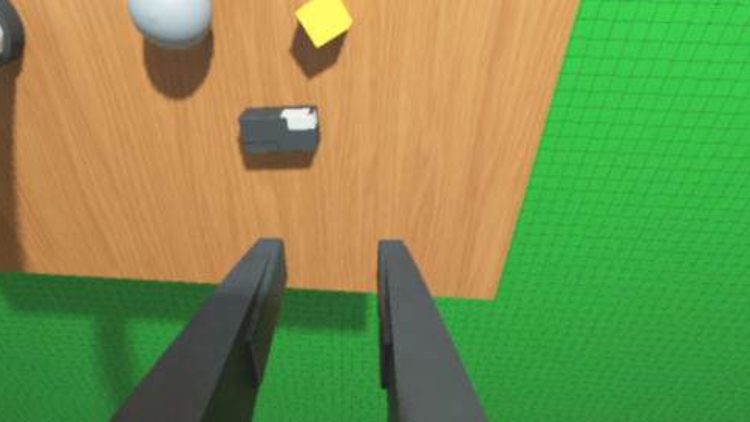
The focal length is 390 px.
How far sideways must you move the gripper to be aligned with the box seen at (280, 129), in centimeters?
Left 7.7 centimeters.
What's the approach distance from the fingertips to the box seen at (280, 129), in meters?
0.277 meters.
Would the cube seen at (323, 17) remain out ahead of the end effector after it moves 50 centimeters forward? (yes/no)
No.
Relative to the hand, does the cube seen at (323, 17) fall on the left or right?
Left.
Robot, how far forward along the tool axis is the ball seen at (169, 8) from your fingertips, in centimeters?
24.6 centimeters.
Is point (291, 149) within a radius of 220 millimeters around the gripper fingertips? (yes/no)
No.
